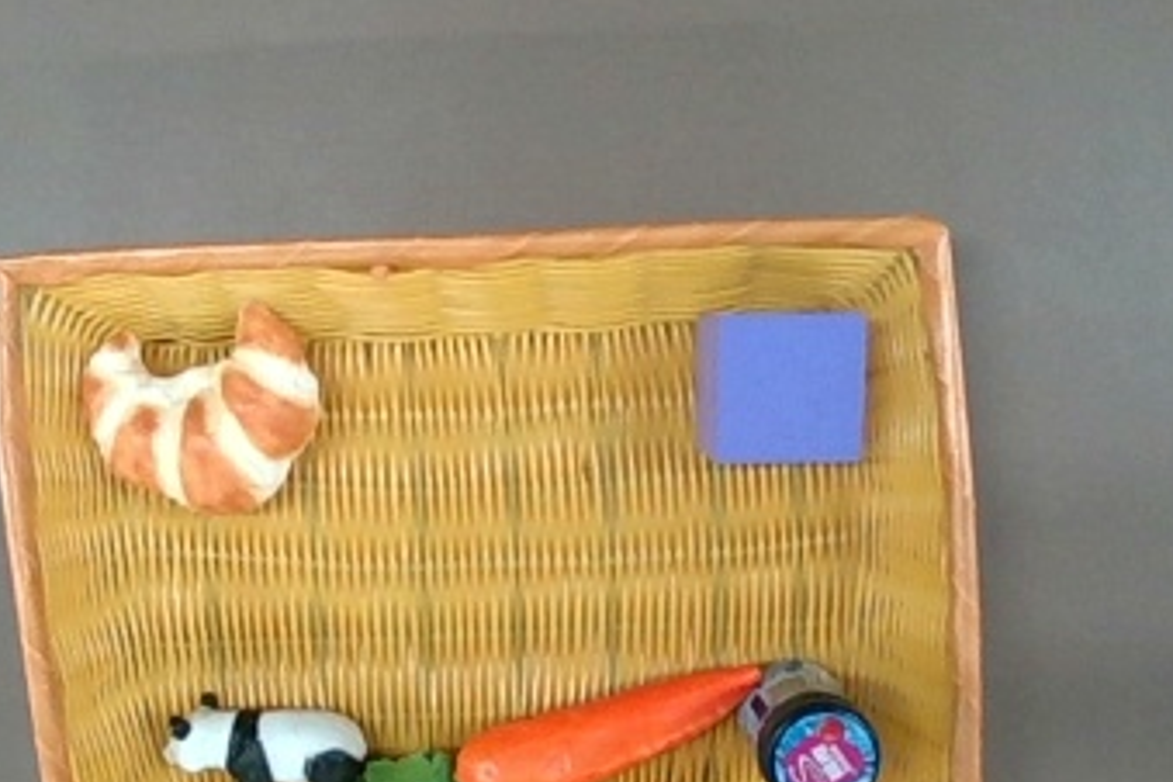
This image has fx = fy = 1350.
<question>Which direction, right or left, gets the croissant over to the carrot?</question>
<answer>right</answer>
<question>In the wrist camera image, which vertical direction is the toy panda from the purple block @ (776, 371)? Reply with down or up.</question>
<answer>down</answer>
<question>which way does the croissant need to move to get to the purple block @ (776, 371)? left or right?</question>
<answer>right</answer>
